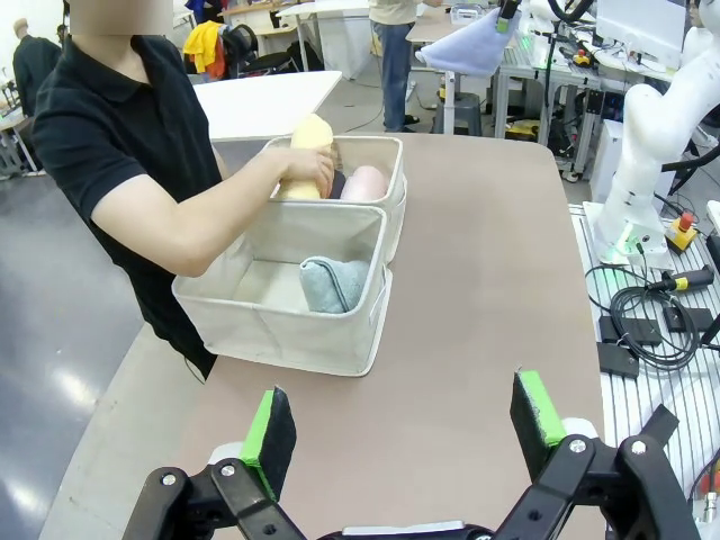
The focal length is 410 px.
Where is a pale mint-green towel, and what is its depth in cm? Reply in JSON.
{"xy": [333, 284], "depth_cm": 49.0}
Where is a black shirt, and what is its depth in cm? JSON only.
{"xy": [108, 128], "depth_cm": 45.2}
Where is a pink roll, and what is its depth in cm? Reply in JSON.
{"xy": [368, 185], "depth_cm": 76.9}
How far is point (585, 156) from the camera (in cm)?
218.1
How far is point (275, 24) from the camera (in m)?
3.466
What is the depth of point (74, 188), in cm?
42.2
